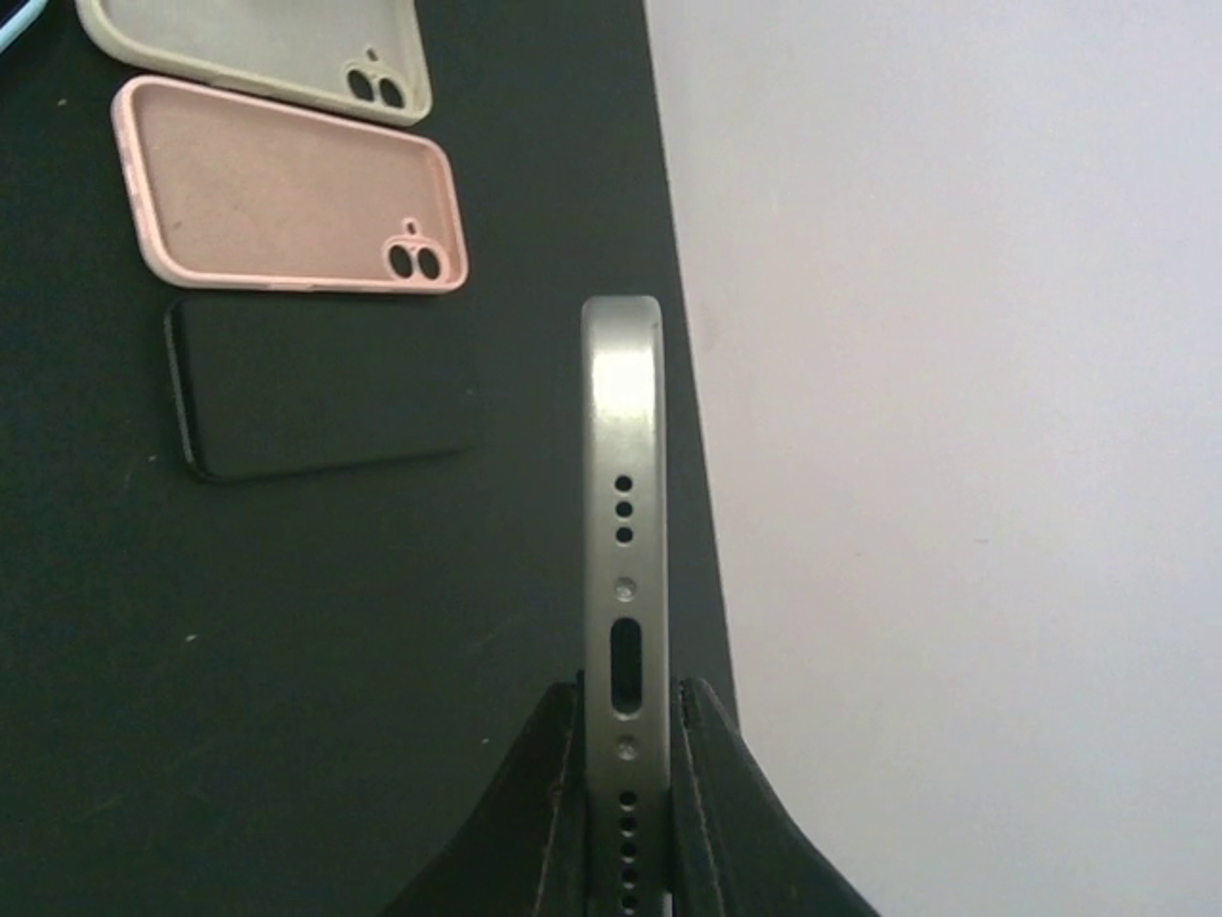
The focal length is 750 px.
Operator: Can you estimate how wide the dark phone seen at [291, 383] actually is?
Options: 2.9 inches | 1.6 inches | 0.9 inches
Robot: 2.9 inches
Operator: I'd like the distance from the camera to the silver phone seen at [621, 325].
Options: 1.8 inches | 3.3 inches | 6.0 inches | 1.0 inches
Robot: 3.3 inches
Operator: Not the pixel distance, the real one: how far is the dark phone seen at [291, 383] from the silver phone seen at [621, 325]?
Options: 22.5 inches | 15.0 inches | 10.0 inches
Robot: 10.0 inches
